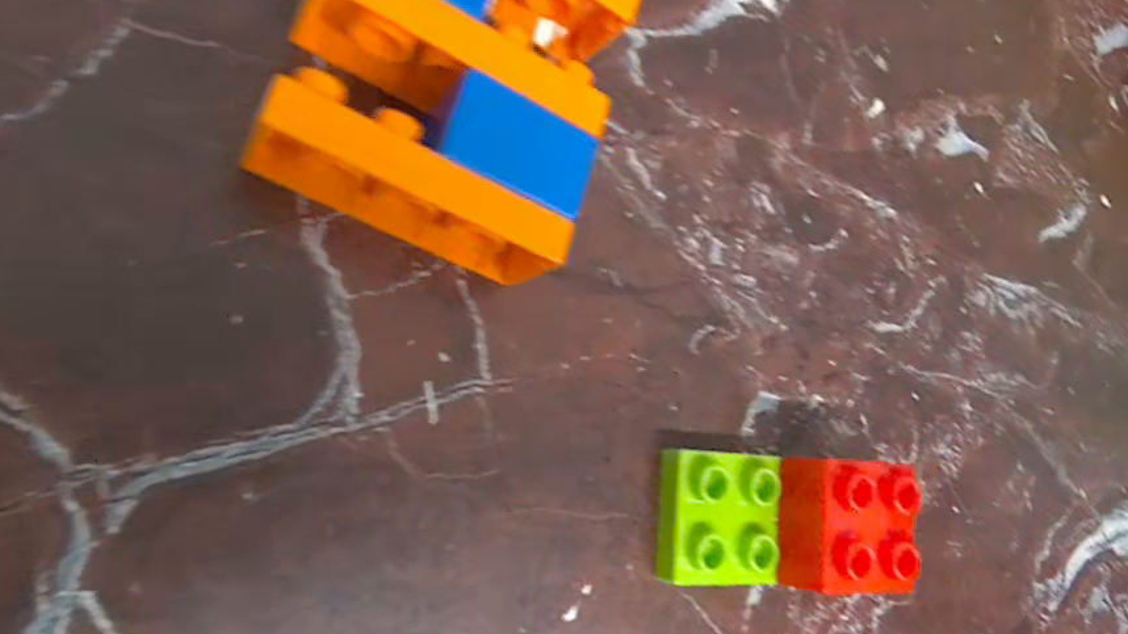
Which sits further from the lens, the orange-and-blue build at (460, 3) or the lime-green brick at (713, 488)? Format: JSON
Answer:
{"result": "lime-green brick"}
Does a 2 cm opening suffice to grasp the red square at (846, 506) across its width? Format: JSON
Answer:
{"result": false}
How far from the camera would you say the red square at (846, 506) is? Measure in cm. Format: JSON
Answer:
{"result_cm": 22.2}
